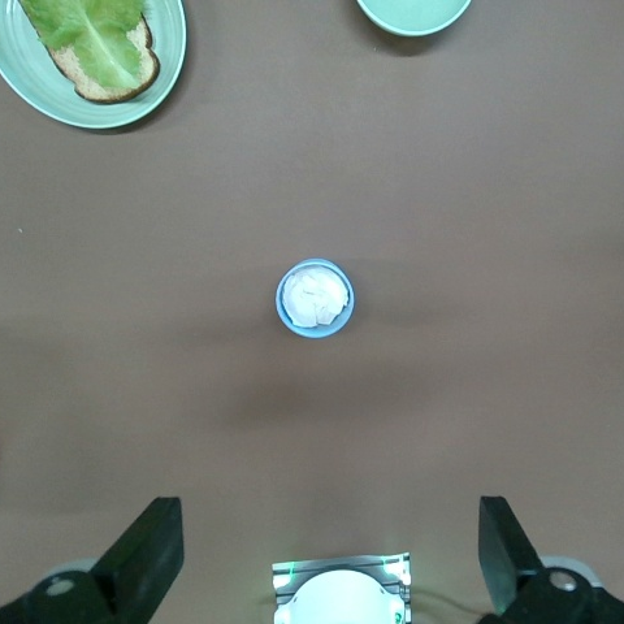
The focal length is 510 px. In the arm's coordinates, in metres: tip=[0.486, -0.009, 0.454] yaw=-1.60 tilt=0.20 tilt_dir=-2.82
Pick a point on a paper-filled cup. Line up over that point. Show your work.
Paper-filled cup: at (317, 297)
Spot straight below the gripper: (328, 276)
Offset right in the picture ~ -0.012 m
Offset up in the picture ~ -0.022 m
Picture right, in the arm's axes = (cos(yaw), sin(yaw)) = (cos(-1.60), sin(-1.60)) = (-0.029, -1.000)
Picture up, in the arm's axes = (-sin(yaw), cos(yaw)) = (1.000, -0.029)
Move = offset right * picture right + offset up * picture up = -0.012 * (-0.029, -1.000) + (-0.022) * (1.000, -0.029) = (-0.022, 0.013) m
Target = tip + move = (0.486, -0.009) + (-0.022, 0.013) = (0.464, 0.004) m
Length of the move = sqrt((-0.022)**2 + 0.013**2) = 0.026 m
Lined up before the move (within 0.02 m)? 0.026 >= 0.02, so no
